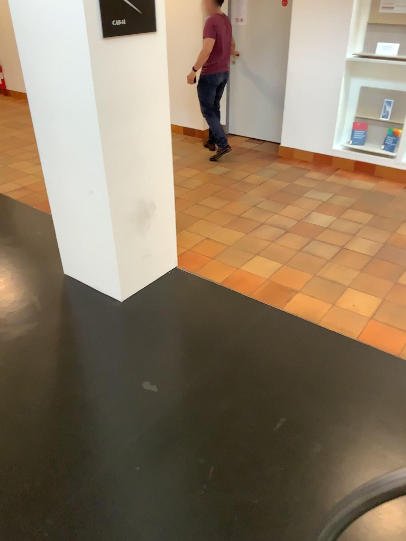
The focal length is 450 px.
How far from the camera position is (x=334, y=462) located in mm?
2002

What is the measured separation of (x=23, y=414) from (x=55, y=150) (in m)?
1.53

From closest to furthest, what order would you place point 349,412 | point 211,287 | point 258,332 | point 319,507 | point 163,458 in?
point 319,507, point 163,458, point 349,412, point 258,332, point 211,287

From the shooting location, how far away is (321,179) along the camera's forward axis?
496 cm

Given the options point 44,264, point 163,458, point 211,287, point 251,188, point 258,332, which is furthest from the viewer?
point 251,188

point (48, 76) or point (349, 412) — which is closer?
point (349, 412)

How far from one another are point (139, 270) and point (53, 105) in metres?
1.16

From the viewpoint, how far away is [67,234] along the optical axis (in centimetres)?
307

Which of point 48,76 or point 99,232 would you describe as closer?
point 48,76

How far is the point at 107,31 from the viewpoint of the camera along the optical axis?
2.27m

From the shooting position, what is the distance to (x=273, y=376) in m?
2.46

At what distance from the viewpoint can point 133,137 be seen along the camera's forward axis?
2.62m

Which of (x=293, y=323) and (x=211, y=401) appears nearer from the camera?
(x=211, y=401)

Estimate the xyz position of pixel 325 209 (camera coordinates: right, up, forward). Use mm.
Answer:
(1178, 529, 4281)

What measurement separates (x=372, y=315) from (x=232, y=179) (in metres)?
2.52

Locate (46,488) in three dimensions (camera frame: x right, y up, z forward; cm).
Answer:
(-66, -95, 191)

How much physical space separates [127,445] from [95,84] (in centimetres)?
182

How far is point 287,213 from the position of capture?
420cm

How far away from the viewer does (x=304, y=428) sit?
2.16 meters

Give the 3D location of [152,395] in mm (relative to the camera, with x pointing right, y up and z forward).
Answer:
(-261, -685, 2354)

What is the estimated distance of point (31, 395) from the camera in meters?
2.34

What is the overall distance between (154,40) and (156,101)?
33 cm

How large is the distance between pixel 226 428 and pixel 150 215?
147 cm
